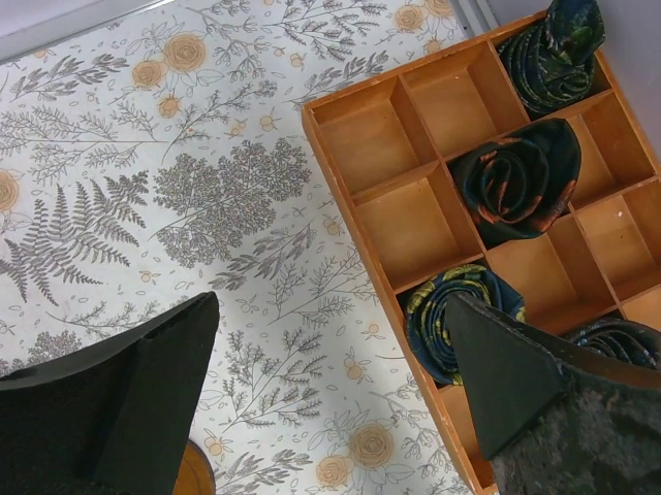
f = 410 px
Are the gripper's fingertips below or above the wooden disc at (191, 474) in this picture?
The gripper's fingertips appear above the wooden disc at (191, 474) in the picture.
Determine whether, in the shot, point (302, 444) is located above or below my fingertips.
In the shot, point (302, 444) is below the fingertips.
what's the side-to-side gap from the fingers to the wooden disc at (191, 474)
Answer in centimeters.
Roughly 11.9 cm left.
